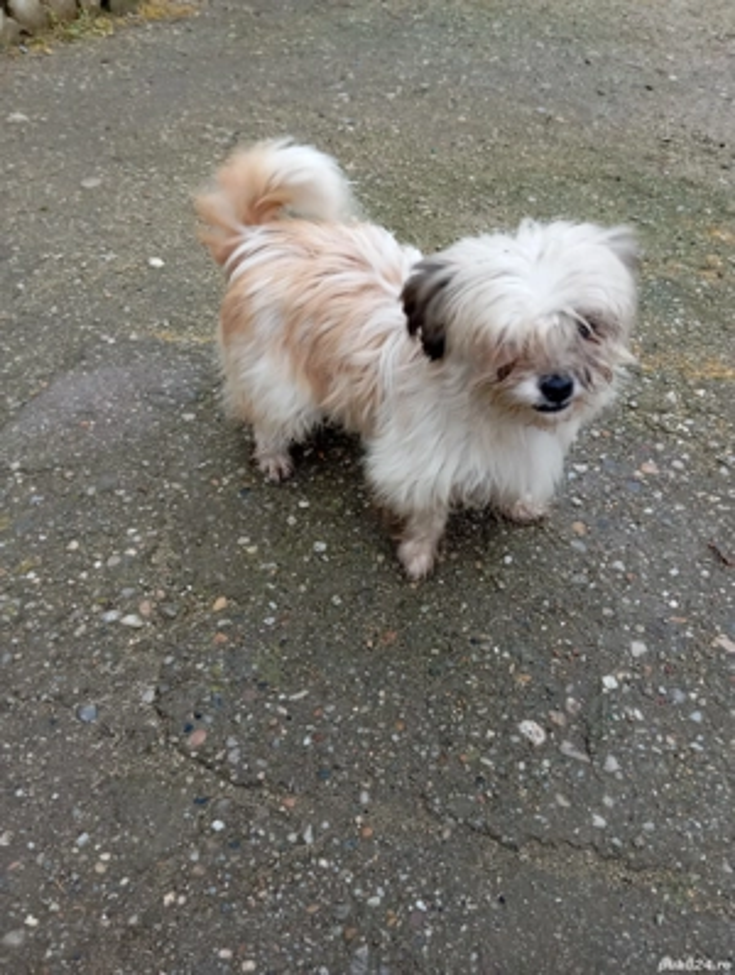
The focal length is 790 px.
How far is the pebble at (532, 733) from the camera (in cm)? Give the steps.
Edge pixels: (520, 721), (545, 742)
Real size ≈ 3.4 cm
Size in the image = sqrt((545 - 520)^2 + (742 - 721)^2) = 33 px
Distance = focal length * real size / size in the image = 790 * 3.4 / 33 = 81.4 cm
